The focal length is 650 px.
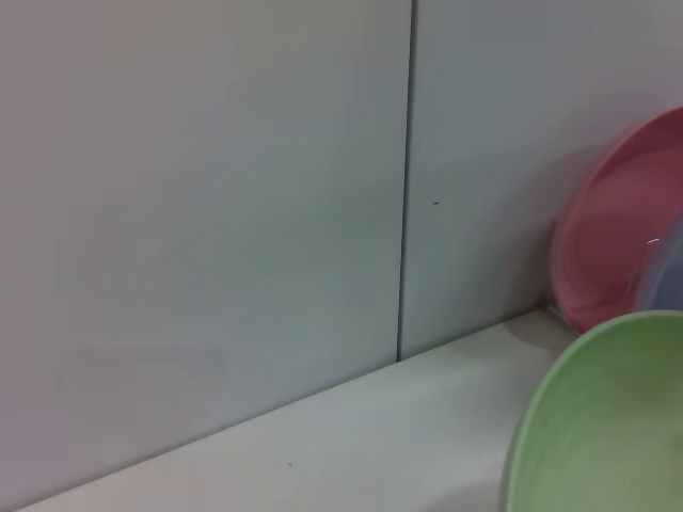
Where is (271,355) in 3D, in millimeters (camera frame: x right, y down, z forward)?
(-44, 68, 458)

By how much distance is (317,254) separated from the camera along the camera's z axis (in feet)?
1.43

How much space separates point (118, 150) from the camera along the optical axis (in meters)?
0.34

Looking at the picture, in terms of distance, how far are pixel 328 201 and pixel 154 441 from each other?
0.20m

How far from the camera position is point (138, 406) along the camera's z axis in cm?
42.1

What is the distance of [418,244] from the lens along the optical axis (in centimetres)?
47.7

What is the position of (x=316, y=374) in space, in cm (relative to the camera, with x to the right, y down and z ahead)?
(-1.4, 8.8, 49.0)

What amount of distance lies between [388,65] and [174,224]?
0.16 meters

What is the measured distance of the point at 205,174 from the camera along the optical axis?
369 mm

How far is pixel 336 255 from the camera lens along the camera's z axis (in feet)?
1.46

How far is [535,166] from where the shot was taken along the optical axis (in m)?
0.50

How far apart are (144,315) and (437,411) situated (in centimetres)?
22.3

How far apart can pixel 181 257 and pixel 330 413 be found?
0.17 m

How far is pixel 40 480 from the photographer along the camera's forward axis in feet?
1.35

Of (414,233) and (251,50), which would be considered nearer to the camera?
(251,50)

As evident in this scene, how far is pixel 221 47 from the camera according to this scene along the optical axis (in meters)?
0.34

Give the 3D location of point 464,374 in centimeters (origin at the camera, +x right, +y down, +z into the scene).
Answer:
(10.2, 9.1, 51.0)

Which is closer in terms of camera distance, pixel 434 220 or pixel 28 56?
pixel 28 56

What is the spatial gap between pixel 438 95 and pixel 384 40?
0.188 feet

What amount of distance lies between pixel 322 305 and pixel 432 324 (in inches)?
4.47

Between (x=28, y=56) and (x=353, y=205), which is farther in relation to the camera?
(x=353, y=205)
